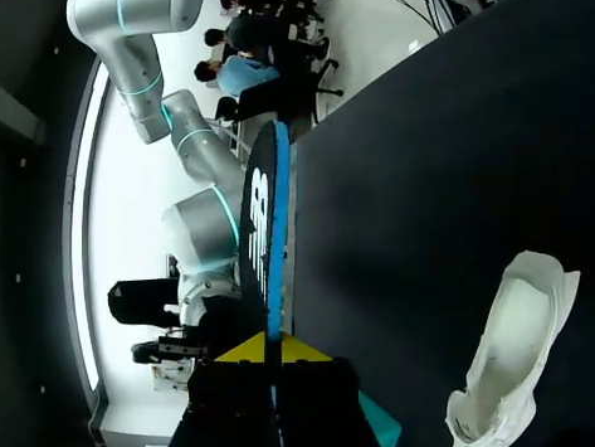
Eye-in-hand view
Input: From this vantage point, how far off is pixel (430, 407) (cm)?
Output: 32 centimetres
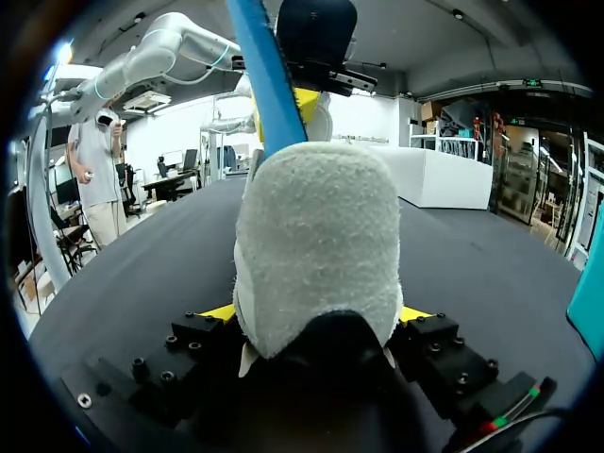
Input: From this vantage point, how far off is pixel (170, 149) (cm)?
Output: 388 centimetres
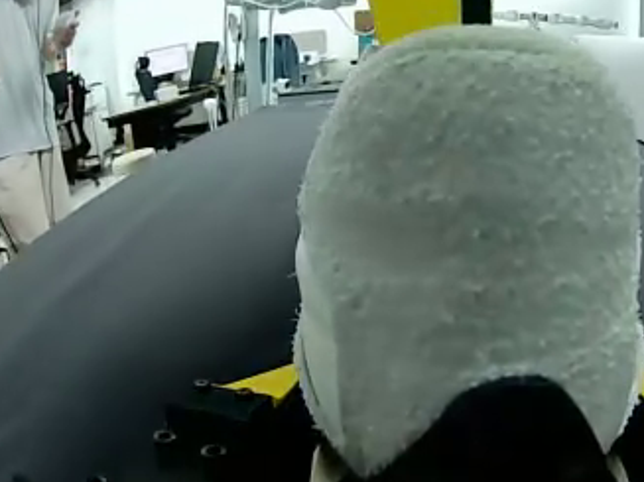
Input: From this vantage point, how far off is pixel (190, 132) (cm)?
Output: 498 centimetres
